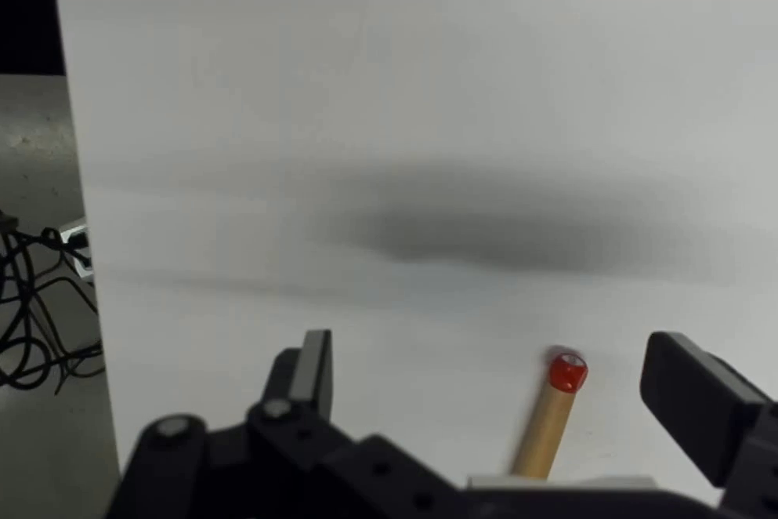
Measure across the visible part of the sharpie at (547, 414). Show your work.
Physical span ≈ 1.5 cm
Edge pixels: (531, 409), (567, 422)
Span in the image = sqrt((567 - 531)^2 + (422 - 409)^2) = 38 px
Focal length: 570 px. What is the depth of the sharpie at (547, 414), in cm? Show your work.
Depth = focal length * physical span / span in the image = 570 * 1.5 / 38 = 22.5 cm
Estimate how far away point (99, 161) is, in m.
0.247
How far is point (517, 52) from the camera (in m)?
0.199
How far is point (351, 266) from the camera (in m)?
0.237
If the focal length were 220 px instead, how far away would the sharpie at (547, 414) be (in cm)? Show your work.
Depth = focal length * physical span / span in the image = 220 * 1.5 / 38 = 8.7 cm
